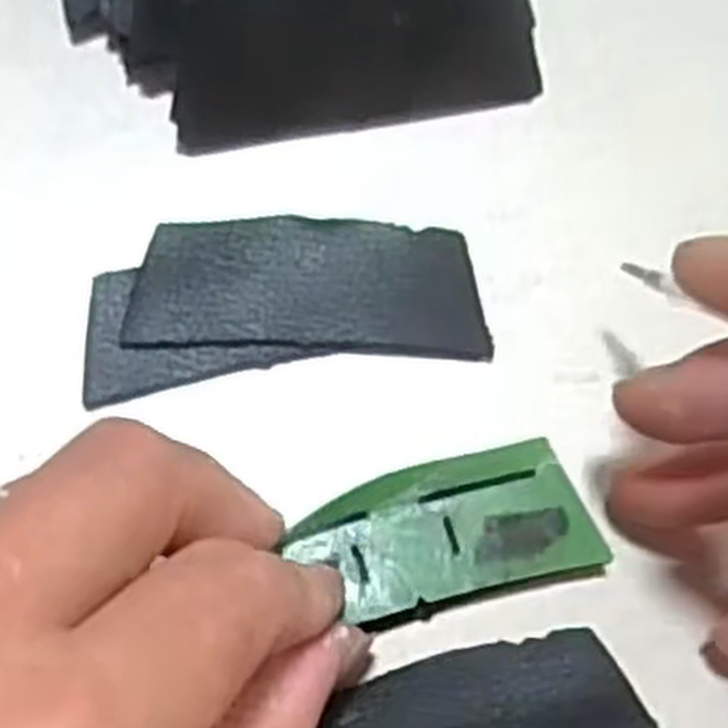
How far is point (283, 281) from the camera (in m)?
0.227
